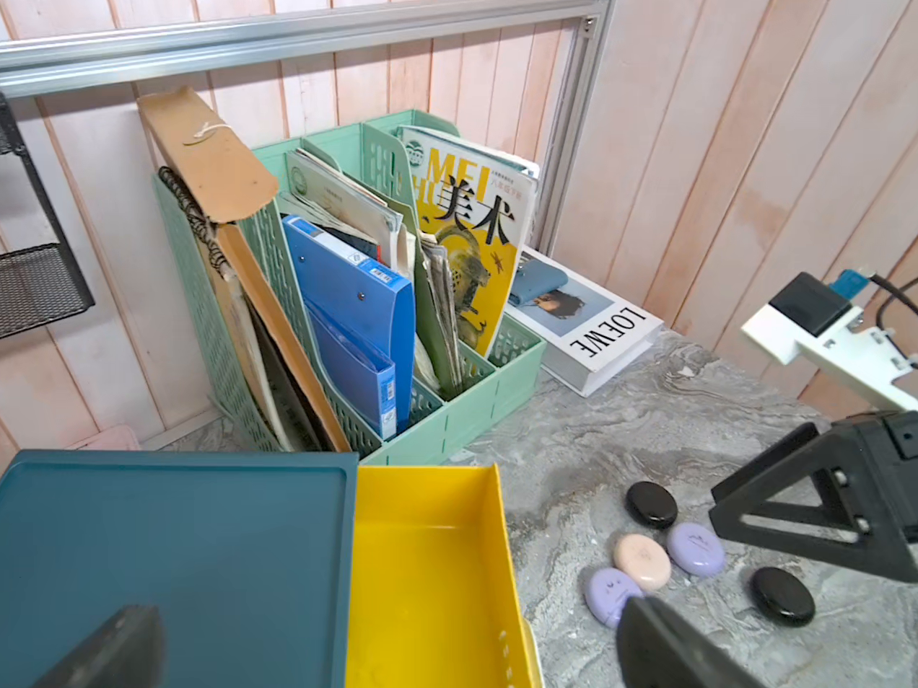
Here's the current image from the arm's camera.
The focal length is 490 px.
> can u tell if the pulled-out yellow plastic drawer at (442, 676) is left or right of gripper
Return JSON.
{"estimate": "right"}
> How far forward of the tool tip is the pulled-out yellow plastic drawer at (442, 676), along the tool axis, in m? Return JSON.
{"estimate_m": 0.095}
